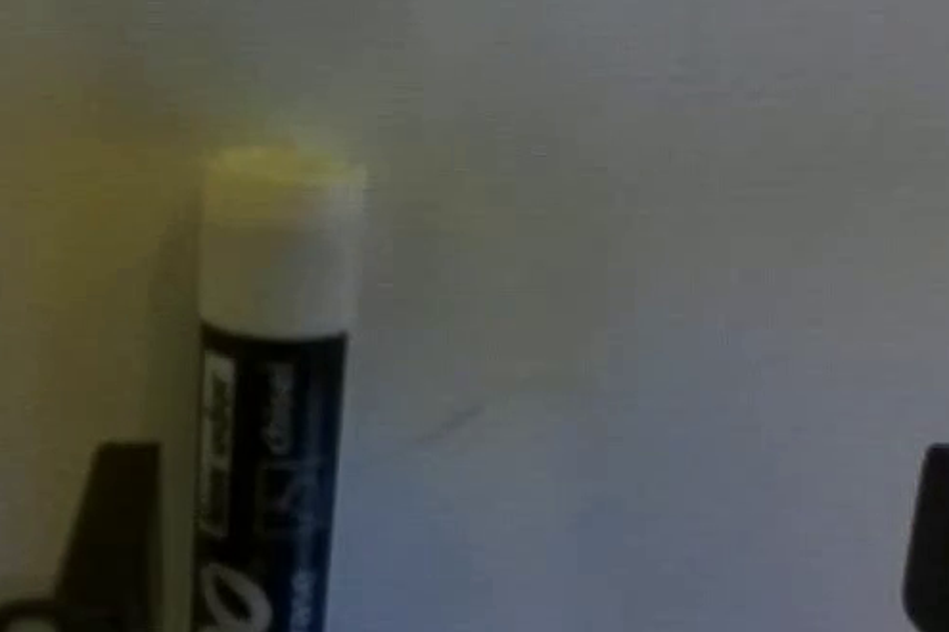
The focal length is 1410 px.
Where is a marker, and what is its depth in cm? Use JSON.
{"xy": [282, 194], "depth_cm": 15.7}
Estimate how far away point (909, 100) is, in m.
0.17
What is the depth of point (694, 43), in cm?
16.7
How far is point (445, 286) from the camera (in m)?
0.17
